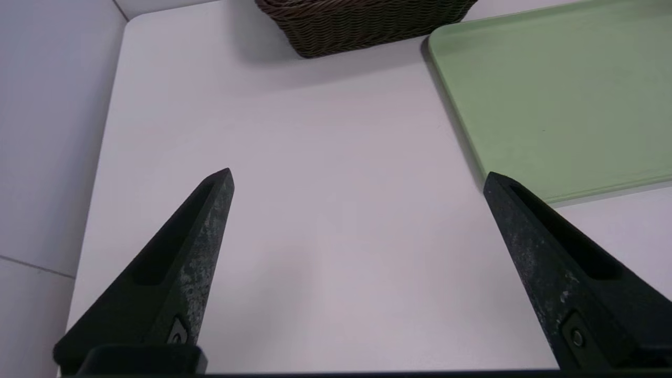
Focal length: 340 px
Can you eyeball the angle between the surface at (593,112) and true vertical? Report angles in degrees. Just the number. 90
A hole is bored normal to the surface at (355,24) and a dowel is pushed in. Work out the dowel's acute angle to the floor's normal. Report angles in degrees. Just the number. 72
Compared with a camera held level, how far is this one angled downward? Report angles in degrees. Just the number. 62
